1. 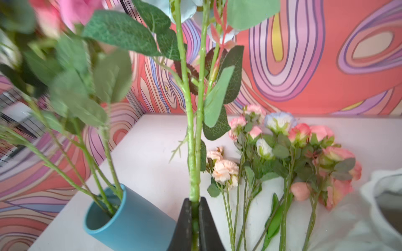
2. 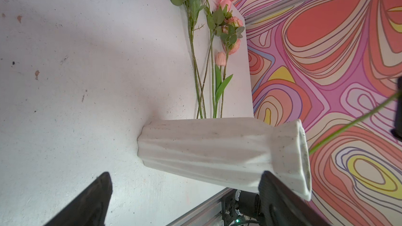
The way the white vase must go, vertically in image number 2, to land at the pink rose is up.
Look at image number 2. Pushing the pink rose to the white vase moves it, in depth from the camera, closer
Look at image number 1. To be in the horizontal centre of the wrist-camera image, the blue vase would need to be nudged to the right.
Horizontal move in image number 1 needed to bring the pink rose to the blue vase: left.
